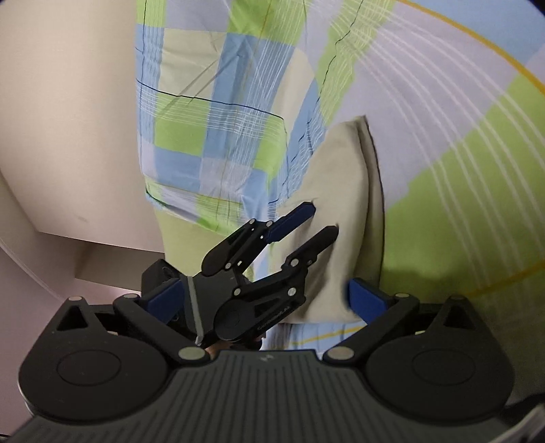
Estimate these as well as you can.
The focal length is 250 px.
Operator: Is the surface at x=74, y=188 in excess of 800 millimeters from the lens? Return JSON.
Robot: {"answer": true}
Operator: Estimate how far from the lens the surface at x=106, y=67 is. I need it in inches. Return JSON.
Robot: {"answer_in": 29.7}
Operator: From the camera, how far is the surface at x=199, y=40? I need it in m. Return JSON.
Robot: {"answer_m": 0.434}
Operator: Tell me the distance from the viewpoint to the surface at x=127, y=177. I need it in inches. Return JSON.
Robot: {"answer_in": 49.4}
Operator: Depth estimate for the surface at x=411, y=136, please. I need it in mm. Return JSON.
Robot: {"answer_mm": 121}
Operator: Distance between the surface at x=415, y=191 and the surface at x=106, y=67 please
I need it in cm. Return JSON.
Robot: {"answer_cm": 115.1}
